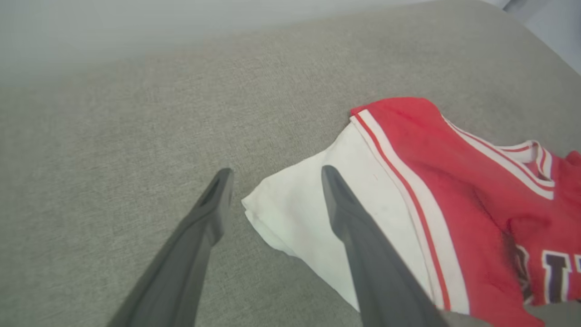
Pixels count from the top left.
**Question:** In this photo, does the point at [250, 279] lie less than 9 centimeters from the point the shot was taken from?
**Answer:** No.

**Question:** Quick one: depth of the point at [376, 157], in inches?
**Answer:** About 7.2 inches.

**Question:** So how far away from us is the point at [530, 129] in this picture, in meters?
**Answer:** About 0.243 meters.

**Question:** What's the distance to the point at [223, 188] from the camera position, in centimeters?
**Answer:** About 8.7 centimeters.

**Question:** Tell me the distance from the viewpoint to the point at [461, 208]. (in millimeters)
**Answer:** About 153 millimeters.

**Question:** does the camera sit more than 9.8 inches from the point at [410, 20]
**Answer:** Yes.

